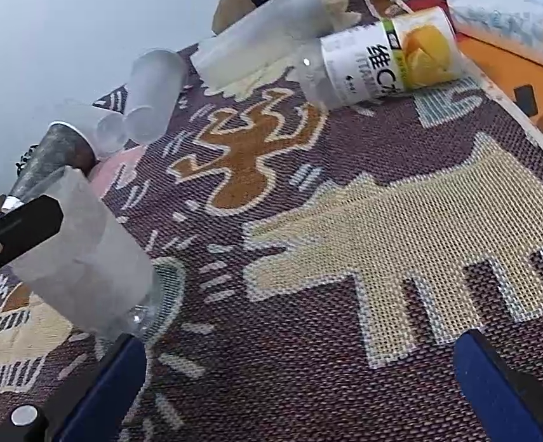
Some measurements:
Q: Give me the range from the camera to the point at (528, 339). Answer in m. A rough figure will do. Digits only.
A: 0.13
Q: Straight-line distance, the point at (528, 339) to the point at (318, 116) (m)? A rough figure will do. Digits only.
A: 0.26
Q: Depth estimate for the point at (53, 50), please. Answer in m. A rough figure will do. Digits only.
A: 1.72
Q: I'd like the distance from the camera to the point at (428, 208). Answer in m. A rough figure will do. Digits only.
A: 0.21
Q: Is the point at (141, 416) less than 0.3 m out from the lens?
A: yes
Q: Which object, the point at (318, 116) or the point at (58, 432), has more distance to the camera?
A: point at (318, 116)
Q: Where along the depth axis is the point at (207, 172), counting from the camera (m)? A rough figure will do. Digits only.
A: 0.34
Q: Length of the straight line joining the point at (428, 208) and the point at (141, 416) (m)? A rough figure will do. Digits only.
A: 0.20
